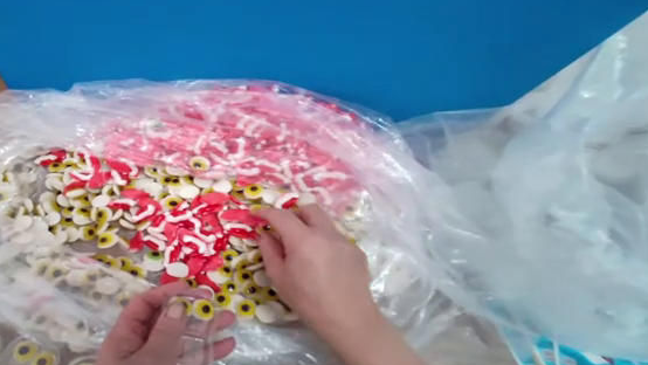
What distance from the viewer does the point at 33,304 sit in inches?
10.58

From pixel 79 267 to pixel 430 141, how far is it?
1.380ft

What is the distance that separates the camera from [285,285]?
0.996 ft

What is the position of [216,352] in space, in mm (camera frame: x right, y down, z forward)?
(-83, 177, 287)

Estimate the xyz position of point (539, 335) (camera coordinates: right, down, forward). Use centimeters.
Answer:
(19.2, 19.3, 45.8)

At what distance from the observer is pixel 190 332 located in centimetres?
28.5

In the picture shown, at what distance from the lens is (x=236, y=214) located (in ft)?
1.23

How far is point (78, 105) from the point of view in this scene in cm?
31.5

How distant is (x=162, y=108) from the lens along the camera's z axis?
360mm

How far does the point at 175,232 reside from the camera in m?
0.36

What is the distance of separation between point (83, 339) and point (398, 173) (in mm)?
352

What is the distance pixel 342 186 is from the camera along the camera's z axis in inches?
15.36

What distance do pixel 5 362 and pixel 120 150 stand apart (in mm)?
283

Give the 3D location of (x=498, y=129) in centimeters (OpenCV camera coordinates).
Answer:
(20.3, -9.1, 54.9)

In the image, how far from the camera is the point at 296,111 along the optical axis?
39.6cm
